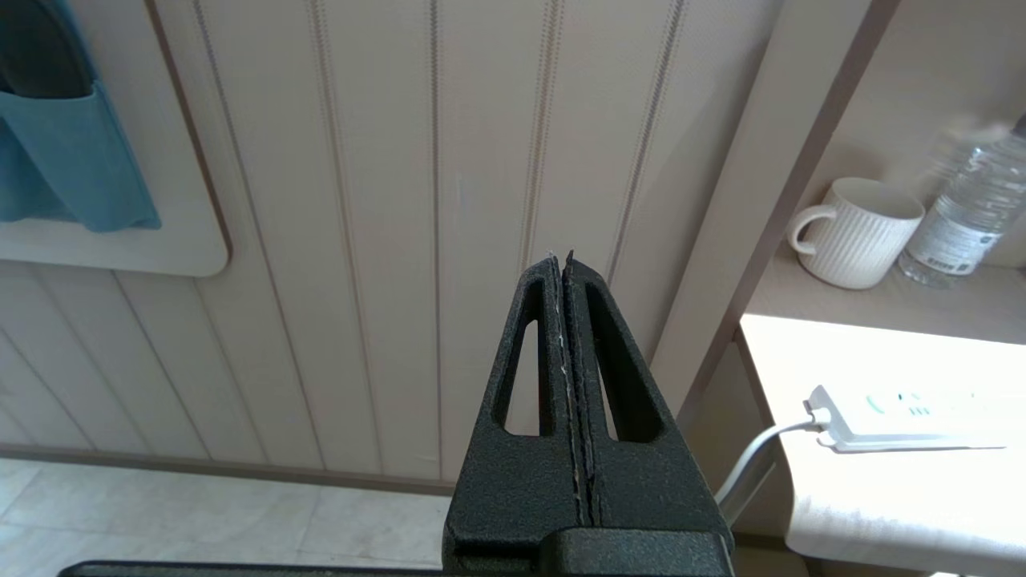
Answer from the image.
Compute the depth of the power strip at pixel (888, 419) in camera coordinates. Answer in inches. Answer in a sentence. The estimated depth of the power strip at pixel (888, 419) from the camera is 15.6 in.
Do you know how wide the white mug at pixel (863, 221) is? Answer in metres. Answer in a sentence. A gripper closing on the white mug at pixel (863, 221) needs an opening of about 0.097 m.
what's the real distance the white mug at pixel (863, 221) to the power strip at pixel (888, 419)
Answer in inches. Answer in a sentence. The distance of the white mug at pixel (863, 221) from the power strip at pixel (888, 419) is about 8.4 in.
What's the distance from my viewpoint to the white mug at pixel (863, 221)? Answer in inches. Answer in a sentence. The z-distance from the camera to the white mug at pixel (863, 221) is 20.1 in.
